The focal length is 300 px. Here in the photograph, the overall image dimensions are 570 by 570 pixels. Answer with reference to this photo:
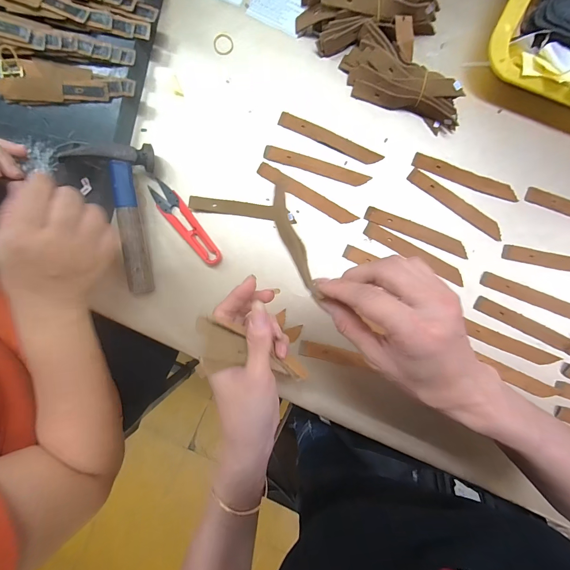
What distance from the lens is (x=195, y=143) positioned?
1.159ft

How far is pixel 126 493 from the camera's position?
3.484 ft

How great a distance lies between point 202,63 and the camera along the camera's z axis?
0.348 metres

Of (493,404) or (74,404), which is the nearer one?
(493,404)

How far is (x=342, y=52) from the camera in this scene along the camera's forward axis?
1.126 ft

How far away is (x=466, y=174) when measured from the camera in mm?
340

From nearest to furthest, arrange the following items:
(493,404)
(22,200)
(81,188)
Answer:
(493,404), (22,200), (81,188)

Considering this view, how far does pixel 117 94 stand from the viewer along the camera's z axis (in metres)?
0.327

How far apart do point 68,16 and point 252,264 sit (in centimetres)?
32.0

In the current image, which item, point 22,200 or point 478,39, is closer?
point 22,200

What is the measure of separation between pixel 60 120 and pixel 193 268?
215mm

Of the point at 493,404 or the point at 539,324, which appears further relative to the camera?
the point at 539,324

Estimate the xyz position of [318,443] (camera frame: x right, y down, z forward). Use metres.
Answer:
(0.046, 0.221, 0.420)

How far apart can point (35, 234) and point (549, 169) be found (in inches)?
21.22

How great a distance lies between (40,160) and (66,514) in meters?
0.342

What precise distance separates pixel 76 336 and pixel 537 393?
0.497m

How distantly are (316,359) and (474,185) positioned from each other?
267mm

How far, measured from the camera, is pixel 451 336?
0.179 metres

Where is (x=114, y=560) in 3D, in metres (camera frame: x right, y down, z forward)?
(-0.595, 0.958, 1.051)

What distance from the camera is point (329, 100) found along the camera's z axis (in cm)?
34.7

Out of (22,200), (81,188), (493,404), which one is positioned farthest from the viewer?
(81,188)

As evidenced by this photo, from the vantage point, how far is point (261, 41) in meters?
0.346

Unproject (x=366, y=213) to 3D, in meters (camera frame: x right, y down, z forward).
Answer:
(0.093, -0.082, 0.347)
